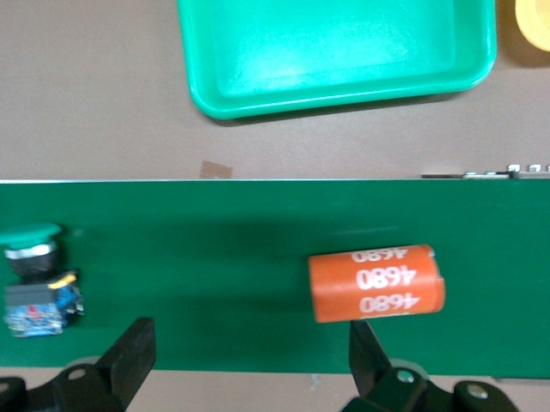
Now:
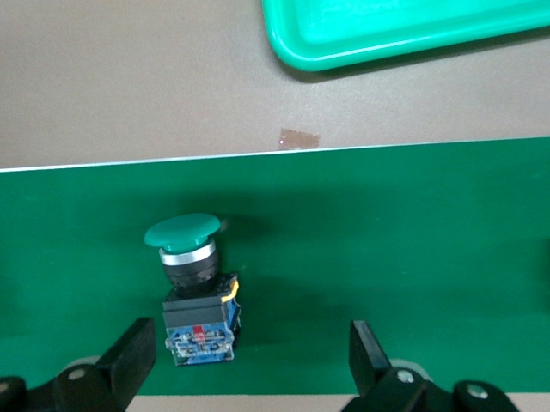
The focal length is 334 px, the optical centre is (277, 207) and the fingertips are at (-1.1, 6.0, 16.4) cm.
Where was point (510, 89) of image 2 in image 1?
[383, 140]
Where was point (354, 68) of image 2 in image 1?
[259, 117]
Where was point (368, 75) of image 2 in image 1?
[271, 124]
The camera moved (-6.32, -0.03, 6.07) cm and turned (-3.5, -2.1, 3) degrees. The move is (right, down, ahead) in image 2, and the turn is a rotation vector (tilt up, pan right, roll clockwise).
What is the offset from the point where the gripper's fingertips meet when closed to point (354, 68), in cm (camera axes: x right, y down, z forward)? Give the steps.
Match in image 1: (259, 117)
Lens distortion: small
With the camera's turn undone = (259, 117) rotated by (3.5, 2.1, -3) degrees = (266, 96)
Parallax in x = 266 − 354 = -88 px
Pixels from centre = 266 − 277 = -11 px
Depth = (focal length × move right − pixels from centre × move ahead) ÷ parallax = (334 × (-6.32) − (-11) × 6.07) ÷ (-88) = (-2110.88 − (-66.77)) ÷ (-88) = -2044.11 ÷ (-88) = 23.2 cm
Right of the camera ≈ 5.4 cm
Down from the camera ≈ -9.8 cm
Offset = (right, down, depth) − fingertips = (5.4, -9.8, 23.2) − (-1.1, 6.0, 16.4) = (6.5, -15.8, 6.8) cm
Would the fingertips close on that exact spot? no
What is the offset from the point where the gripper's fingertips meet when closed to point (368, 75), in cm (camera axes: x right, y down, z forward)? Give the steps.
Match in image 1: (271, 124)
Lens distortion: small
With the camera's turn undone = (271, 124) rotated by (3.5, 2.1, -3) degrees = (278, 102)
Parallax in x = 278 − 368 = -90 px
Pixels from centre = 278 − 277 = 1 px
Depth = (focal length × move right − pixels from centre × move ahead) ÷ parallax = (334 × (-6.32) − 1 × 6.07) ÷ (-90) = (-2110.88 − 6.07) ÷ (-90) = -2116.95 ÷ (-90) = 23.5 cm
Right of the camera = (x − centre x) × depth ÷ focal length = (368 − 277) × 23.5 ÷ 334 = 6.4 cm
Down from the camera = (y − centre y) × depth ÷ focal length = (75 − 207) × 23.5 ÷ 334 = -9.3 cm
Offset = (right, down, depth) − fingertips = (6.4, -9.3, 23.5) − (-1.1, 6.0, 16.4) = (7.5, -15.3, 7.1) cm
Would the fingertips close on that exact spot? no
